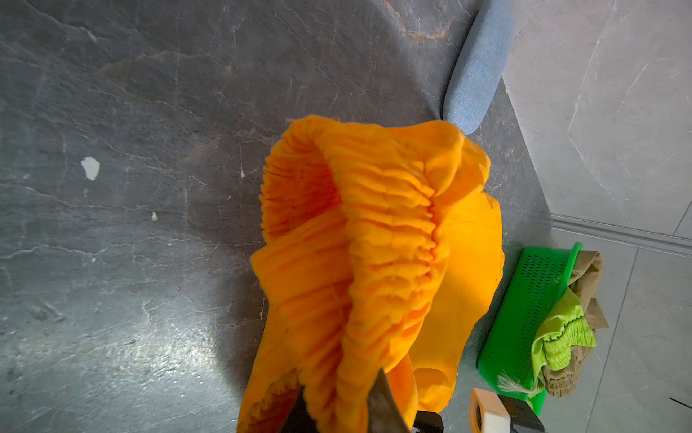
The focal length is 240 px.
which one is more distant pixel 362,109 or pixel 100,225
A. pixel 100,225
B. pixel 362,109
-> B
Pixel 100,225 and pixel 182,154: distance?
A. 5.1 cm
B. 2.7 cm
-> A
Report the depth value at pixel 182,154.
A. 30.0 cm
B. 14.1 cm
-> B
From the camera, how far is pixel 586,42?
A. 30.4 cm
B. 64.1 cm
C. 14.4 cm
-> A
Which is closer to the camera if you compare pixel 593,299 and pixel 300,35?
A. pixel 300,35
B. pixel 593,299
-> A
What depth does the camera see pixel 226,130 at?
A. 10.4 cm
B. 15.3 cm
-> B
